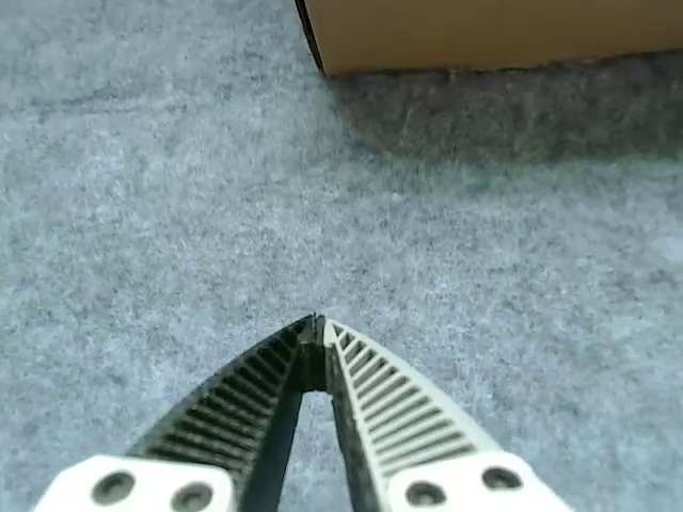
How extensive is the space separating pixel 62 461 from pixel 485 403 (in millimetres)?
144

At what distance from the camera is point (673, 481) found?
151 mm

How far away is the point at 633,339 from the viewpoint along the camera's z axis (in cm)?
15.8

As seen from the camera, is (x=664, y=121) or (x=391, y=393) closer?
(x=391, y=393)

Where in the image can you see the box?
(480,32)

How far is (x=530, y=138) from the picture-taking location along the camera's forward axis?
169 mm

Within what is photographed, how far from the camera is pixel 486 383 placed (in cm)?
15.9

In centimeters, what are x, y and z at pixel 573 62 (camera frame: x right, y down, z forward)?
(8.5, -6.7, 17.2)

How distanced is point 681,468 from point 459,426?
0.368ft

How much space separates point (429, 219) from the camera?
0.17m

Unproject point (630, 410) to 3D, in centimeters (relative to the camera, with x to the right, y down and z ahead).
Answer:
(9.4, 5.1, 15.5)

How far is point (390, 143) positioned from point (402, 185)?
0.052 ft

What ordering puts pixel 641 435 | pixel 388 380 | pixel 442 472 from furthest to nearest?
pixel 641 435
pixel 388 380
pixel 442 472

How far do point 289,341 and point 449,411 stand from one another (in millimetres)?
43

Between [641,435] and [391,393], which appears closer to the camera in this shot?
[391,393]

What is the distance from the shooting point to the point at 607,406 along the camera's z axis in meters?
0.15

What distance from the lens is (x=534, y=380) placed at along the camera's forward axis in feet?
0.52

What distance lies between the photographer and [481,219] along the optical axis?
0.17 m
